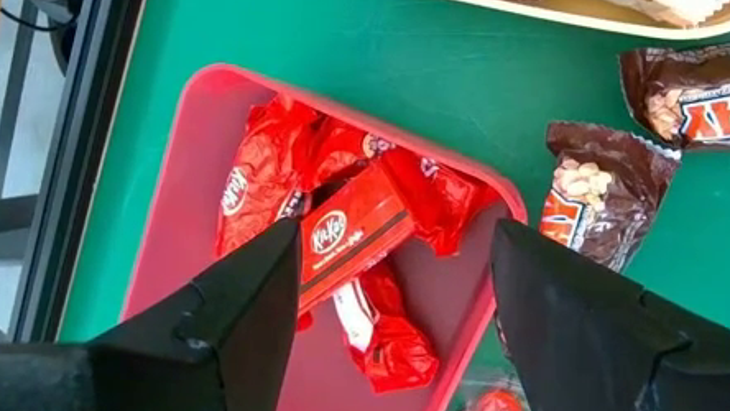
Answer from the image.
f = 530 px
Would the red wrapper at (390,349) go between two walls 2 in apart? Yes.
What distance is the red wrapper at (390,349) from the camera at? Tell me briefly. 9 in.
Work out how far the brown-wrapped candy at (614,173) is from the camera's viewpoint. Tell me briefly. I'd say 7 in.
